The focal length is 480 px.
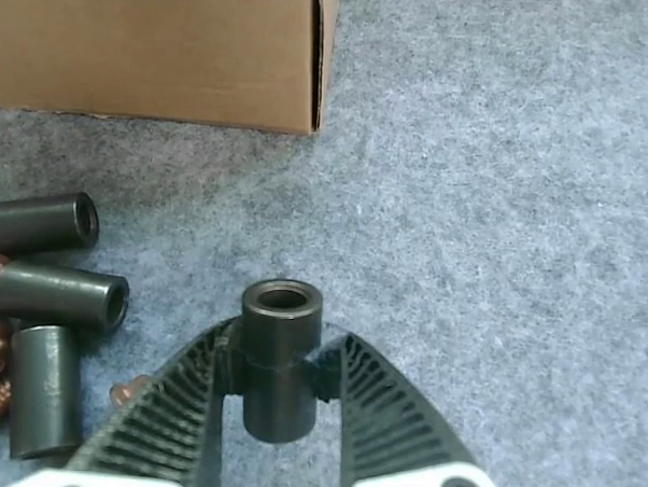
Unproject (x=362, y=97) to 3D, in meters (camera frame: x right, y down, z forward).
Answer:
(0.015, -0.057, 0.189)

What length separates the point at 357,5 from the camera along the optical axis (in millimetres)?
208

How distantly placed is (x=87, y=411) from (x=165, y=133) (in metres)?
0.098

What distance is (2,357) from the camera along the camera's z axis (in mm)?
139

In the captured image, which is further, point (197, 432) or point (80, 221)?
point (80, 221)

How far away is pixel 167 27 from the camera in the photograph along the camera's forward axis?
13.8 centimetres

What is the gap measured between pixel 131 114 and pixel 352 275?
102 mm

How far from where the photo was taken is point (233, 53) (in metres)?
0.144

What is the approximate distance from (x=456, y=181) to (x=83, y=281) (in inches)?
4.98

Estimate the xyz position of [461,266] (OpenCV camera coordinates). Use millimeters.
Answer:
(46, 8, 162)

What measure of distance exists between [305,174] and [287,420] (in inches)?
3.59

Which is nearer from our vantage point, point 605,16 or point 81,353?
point 81,353

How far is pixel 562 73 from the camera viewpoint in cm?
19.3

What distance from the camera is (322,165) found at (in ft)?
0.581

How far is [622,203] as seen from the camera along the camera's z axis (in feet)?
0.563

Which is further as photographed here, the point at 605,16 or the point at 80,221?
the point at 605,16

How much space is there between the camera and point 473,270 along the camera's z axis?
0.162m

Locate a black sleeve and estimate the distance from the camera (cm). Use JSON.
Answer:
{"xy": [279, 360], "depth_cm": 10.9}
